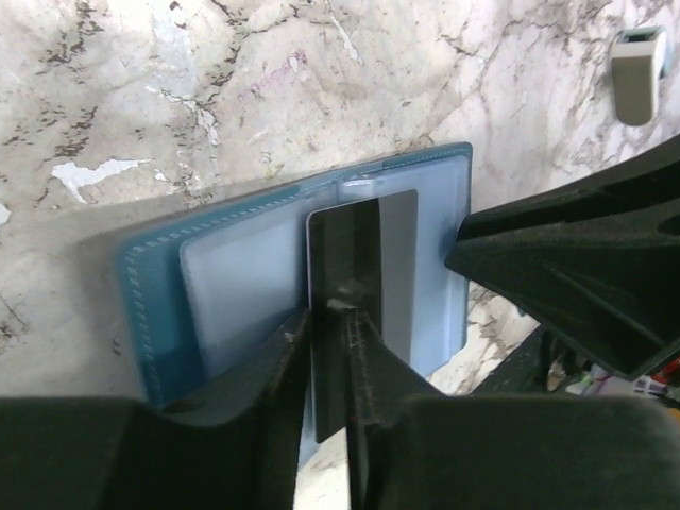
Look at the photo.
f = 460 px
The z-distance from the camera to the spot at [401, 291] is 18.0 centimetres.
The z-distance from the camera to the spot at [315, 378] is 15.4 centimetres.
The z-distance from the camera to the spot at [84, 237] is 10.7 centimetres.
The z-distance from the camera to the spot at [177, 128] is 11.6 centimetres.
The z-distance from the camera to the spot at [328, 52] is 14.3 centimetres.
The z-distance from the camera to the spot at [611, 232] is 14.3 centimetres.
